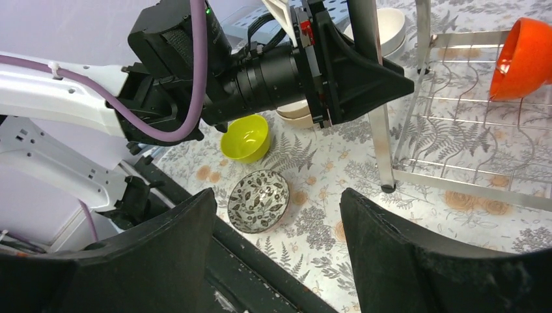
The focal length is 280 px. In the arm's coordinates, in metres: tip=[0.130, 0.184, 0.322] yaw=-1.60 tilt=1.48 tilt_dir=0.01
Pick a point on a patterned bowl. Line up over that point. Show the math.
Patterned bowl: pixel (259, 195)
Spot straight below the gripper: (369, 291)
Error right in the picture ≈ -0.172 m
Error up in the picture ≈ 0.176 m
Picture right, in the arm's axes = (cos(yaw), sin(yaw)) = (cos(-1.60), sin(-1.60)) = (-0.029, -1.000)
Picture up, in the arm's axes = (-sin(yaw), cos(yaw)) = (1.000, -0.029)
Move = error right × picture right + error up × picture up = -0.172 × (-0.029, -1.000) + 0.176 × (1.000, -0.029) = (0.181, 0.167) m
Target = tip + move = (0.130, 0.184) + (0.181, 0.167) = (0.311, 0.351) m
Length of the move = √(0.181² + 0.167²) = 0.246 m
Lined up before moving (within 0.02 m)? 0.246 ≥ 0.02, so no
